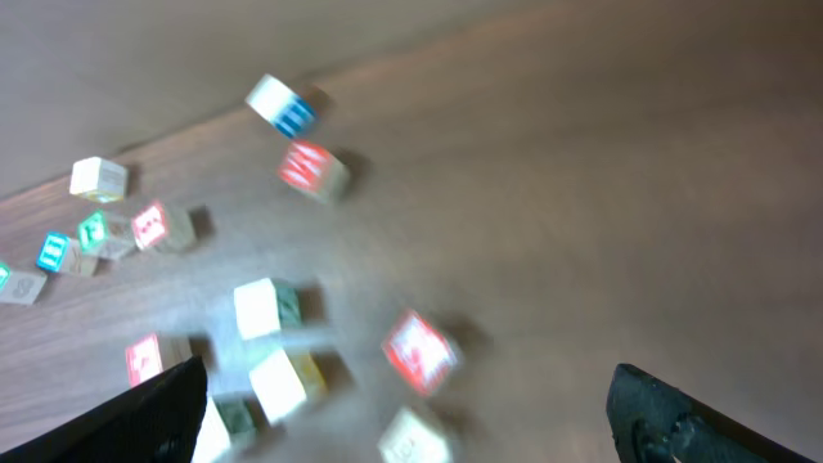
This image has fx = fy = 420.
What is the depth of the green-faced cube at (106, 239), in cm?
36.4
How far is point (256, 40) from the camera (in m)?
0.308
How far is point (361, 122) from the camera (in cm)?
32.5
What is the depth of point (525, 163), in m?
0.276
